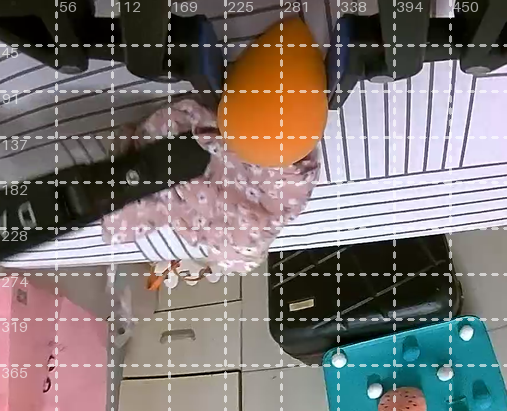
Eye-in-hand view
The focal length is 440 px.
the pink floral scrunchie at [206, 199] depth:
18 cm
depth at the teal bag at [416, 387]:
62 cm
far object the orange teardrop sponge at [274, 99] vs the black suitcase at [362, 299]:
The black suitcase
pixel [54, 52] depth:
9 cm
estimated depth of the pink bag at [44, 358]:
74 cm
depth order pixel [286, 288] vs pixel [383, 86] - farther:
Pixel [286, 288]
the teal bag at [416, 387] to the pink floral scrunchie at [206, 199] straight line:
60 cm
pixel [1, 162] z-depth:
22 cm
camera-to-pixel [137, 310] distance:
112 cm
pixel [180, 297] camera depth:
118 cm
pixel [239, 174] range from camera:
18 cm
